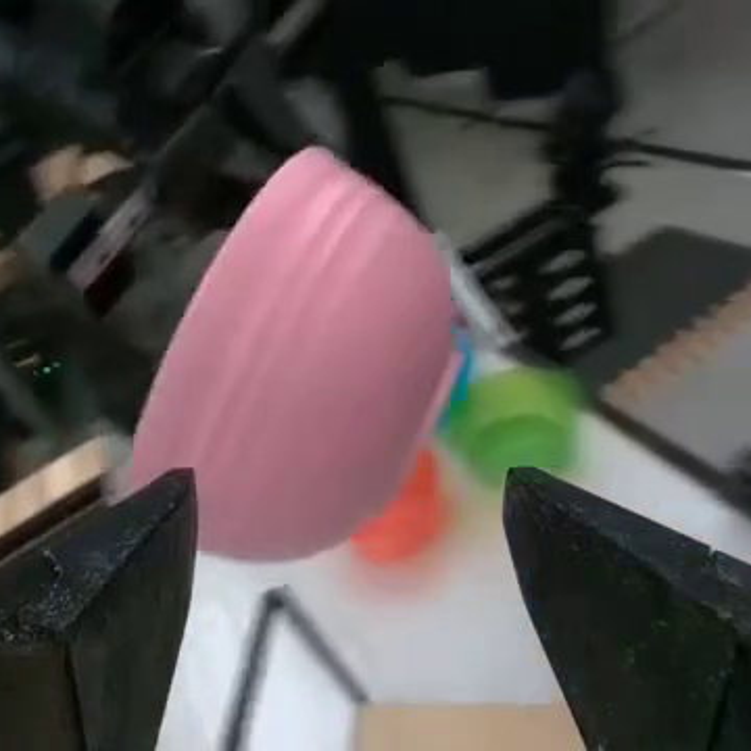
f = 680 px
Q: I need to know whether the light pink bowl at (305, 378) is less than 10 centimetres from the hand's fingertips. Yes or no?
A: yes
